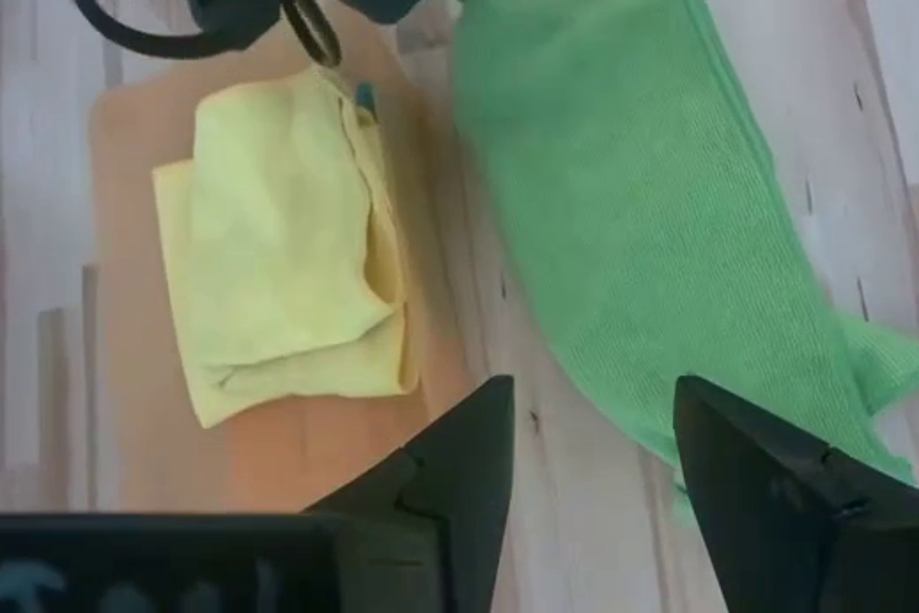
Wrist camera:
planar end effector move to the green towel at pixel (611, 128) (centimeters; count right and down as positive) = +2.8, -3.2
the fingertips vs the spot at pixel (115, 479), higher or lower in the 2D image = higher
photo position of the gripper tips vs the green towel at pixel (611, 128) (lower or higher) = lower
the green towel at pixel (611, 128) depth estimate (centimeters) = 31.2
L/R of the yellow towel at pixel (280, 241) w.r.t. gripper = left
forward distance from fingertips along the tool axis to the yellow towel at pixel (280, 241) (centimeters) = 21.8
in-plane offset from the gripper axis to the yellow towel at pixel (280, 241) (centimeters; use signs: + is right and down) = -15.8, +2.9
